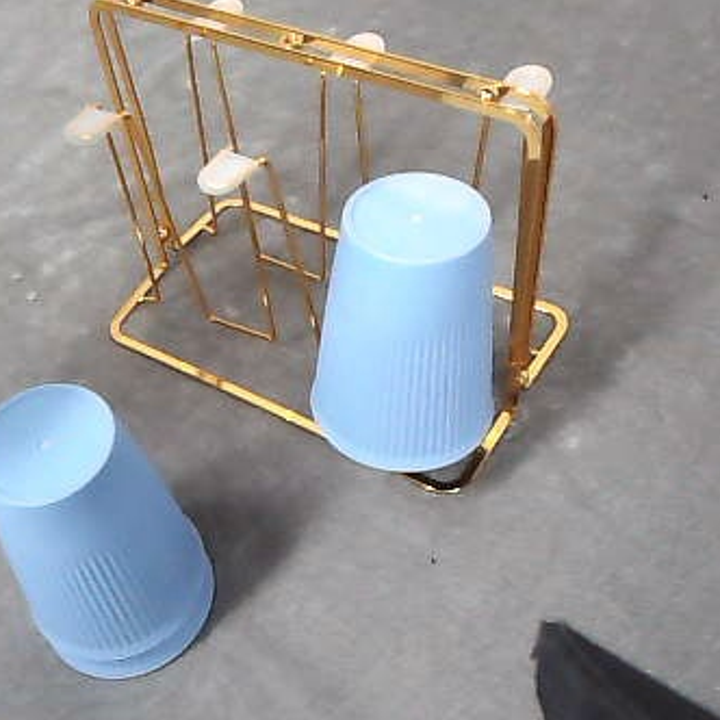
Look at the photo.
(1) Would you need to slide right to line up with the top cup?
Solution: yes
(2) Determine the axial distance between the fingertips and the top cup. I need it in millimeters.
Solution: ~260 mm
